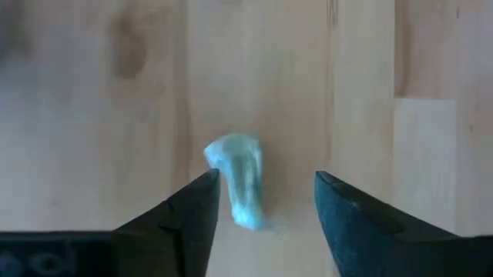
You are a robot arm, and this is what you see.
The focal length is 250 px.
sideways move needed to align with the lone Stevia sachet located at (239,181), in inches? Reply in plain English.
The off-center distance of the lone Stevia sachet located at (239,181) from the gripper centerline is 0.6 in to the left.
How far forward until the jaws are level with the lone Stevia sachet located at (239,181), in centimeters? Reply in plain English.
The forward offset of the lone Stevia sachet located at (239,181) from the gripper's fingertips along the tool axis is 1.4 cm.
